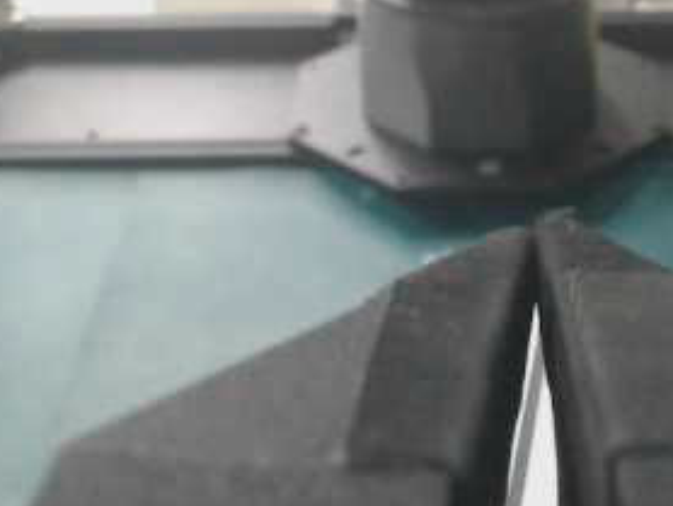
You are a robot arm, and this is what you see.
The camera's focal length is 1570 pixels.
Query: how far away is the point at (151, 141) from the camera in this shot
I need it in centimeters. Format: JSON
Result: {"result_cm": 79.9}
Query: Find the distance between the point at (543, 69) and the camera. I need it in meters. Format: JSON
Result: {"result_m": 0.708}
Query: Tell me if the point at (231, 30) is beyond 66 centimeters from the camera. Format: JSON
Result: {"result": true}
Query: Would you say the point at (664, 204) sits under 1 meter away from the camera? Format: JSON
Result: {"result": true}
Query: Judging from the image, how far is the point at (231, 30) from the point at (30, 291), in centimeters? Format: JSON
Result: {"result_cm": 26.0}
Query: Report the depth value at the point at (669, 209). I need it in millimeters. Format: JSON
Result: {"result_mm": 728}
